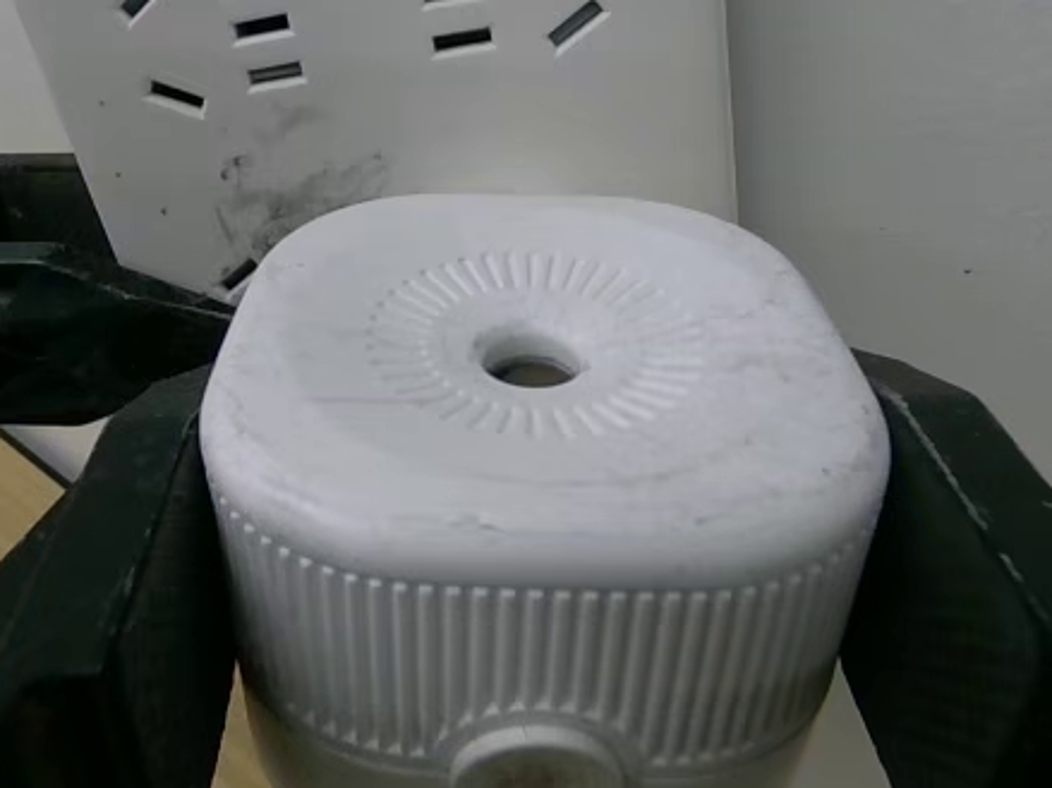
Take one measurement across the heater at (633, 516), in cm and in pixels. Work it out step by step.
Actual span: about 4.9 cm
Edge pixels: (216, 516), (875, 516)
Span in the image = 875 - 216 = 659 px
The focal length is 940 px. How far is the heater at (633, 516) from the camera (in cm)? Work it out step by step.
Distance = focal length * actual span / span in the image = 940 * 4.9 / 659 = 7.0 cm
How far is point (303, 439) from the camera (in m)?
0.07
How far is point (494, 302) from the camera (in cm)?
9.0
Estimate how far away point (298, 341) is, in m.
0.08
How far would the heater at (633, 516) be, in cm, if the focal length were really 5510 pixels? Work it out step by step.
Distance = focal length * actual span / span in the image = 5510 * 4.9 / 659 = 41.0 cm
